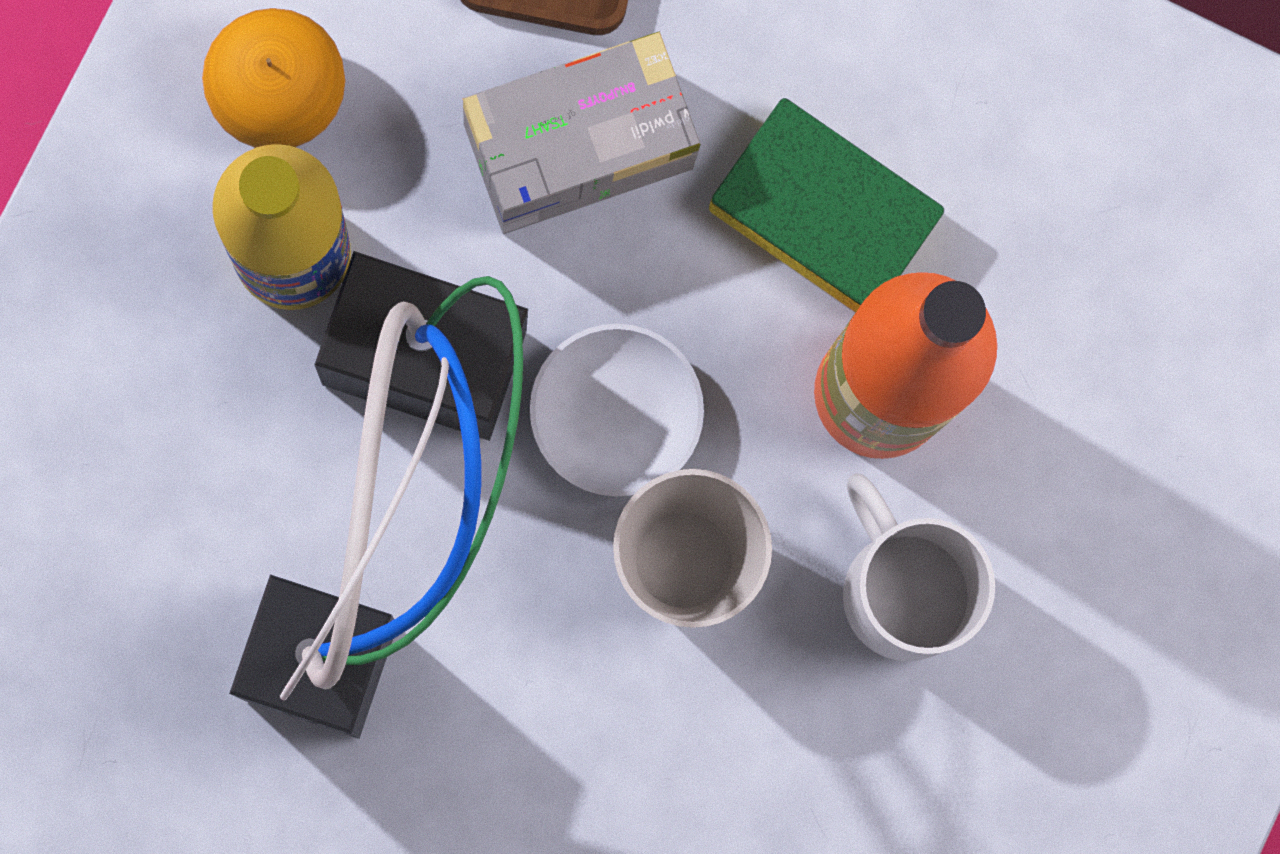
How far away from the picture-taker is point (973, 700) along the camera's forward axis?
1.86 m

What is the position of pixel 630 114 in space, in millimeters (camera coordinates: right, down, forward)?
(-5, -171, 1815)

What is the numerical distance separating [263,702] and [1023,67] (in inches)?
22.48

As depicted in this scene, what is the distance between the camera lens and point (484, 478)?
1.86m

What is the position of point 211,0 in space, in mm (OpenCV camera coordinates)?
(-244, -243, 1886)

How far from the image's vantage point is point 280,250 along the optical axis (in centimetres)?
171.7

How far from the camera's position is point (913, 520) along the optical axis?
70.15 inches

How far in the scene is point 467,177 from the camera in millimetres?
1881

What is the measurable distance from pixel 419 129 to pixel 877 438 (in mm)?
322

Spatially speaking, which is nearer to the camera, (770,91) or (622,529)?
(622,529)

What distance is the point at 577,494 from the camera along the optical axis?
73.34 inches

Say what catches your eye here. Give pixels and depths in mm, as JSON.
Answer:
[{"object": "cup", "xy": [692, 548], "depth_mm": 1858}, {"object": "bottle", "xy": [282, 226], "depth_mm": 1701}]

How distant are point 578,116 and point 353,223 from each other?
153 millimetres

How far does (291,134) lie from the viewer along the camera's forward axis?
1.83 metres

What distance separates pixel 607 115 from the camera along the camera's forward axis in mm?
1814

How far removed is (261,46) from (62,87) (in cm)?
88.7
